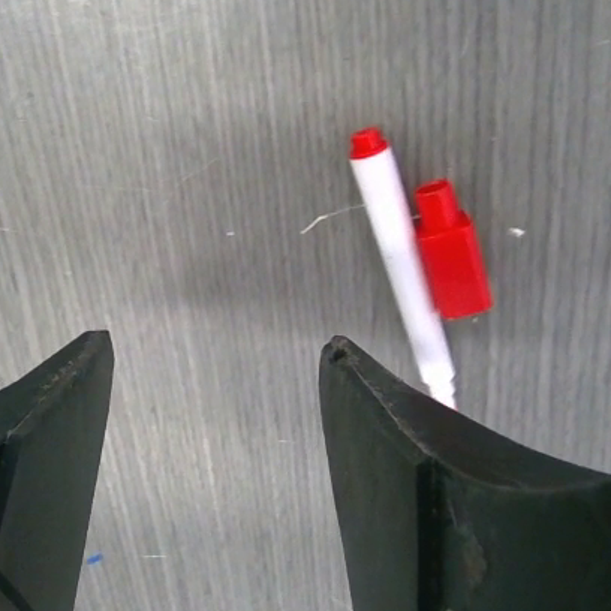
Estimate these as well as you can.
is the red cap over 3 cm wide
(yes/no)
Answer:
no
How far into the scene is the red cap, counting from the camera? Measure in centimetres. Leave out the unit.
Answer:
16
Find the distance between the short red-tipped pen and the camera. Measure in centimetres. Leave out the unit.
Answer:
16
